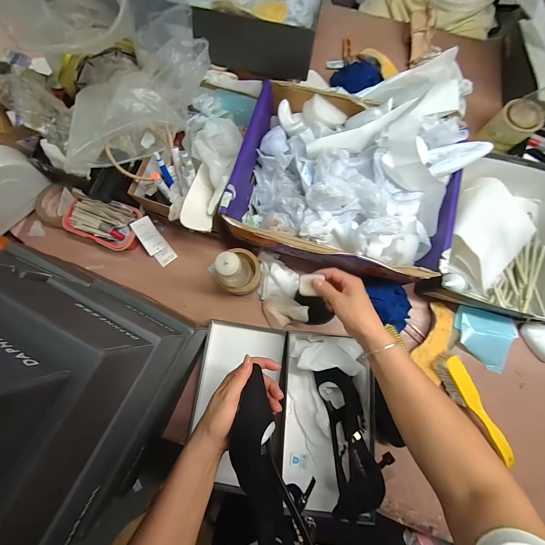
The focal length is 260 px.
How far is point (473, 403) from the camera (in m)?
0.484
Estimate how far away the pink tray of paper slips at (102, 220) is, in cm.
58.0
